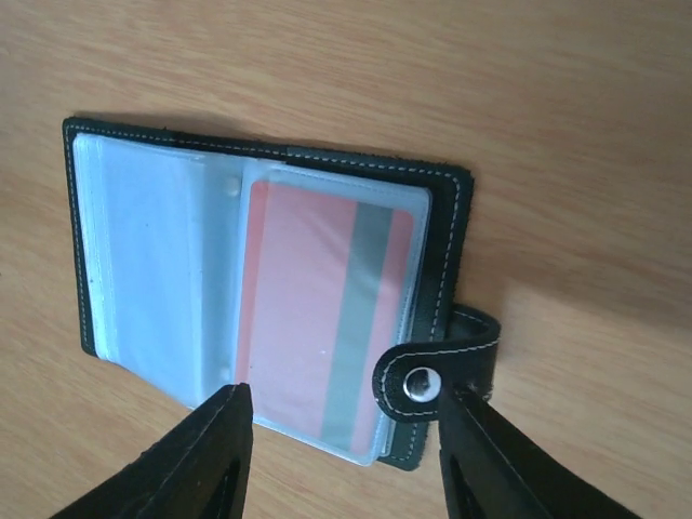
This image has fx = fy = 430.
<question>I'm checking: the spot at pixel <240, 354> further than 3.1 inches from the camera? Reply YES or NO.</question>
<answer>YES</answer>
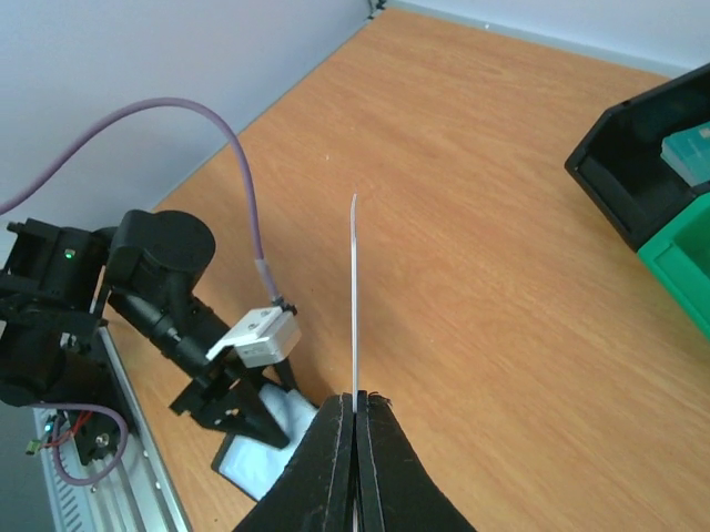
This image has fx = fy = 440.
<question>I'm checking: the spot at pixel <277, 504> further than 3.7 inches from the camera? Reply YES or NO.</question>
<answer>NO</answer>
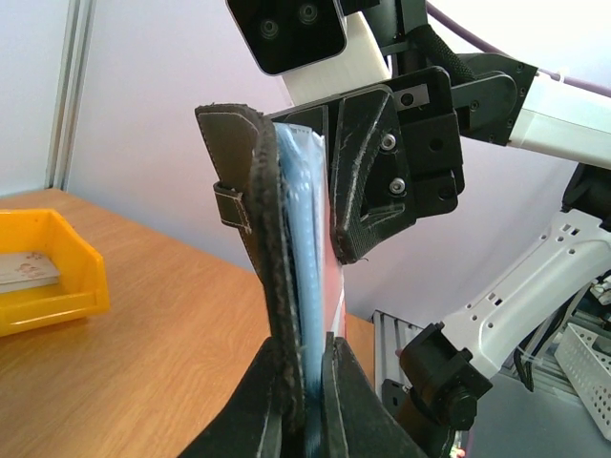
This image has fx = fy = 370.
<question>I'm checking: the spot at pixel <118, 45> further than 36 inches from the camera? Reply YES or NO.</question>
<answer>NO</answer>
